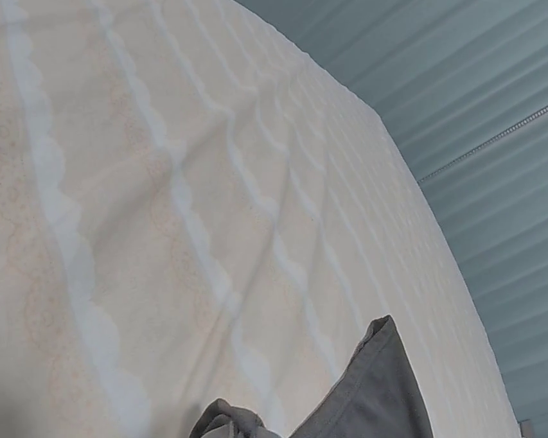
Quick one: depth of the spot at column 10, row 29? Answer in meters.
about 0.144 m
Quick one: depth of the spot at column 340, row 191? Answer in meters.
about 0.417 m
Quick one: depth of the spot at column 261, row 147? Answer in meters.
about 0.302 m
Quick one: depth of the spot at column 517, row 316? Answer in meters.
about 1.314 m
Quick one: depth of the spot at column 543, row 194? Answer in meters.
about 1.244 m
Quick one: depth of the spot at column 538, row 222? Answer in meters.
about 1.260 m
